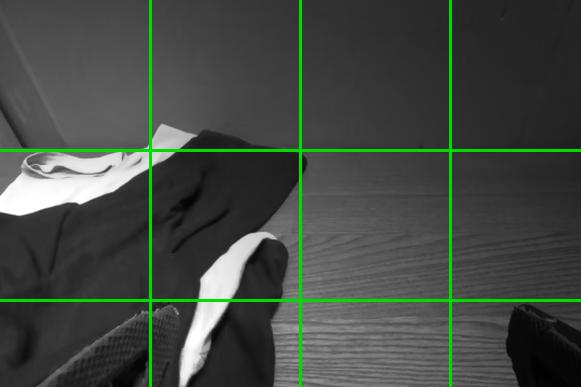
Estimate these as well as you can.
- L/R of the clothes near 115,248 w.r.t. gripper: left
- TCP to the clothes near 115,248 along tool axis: 196 mm
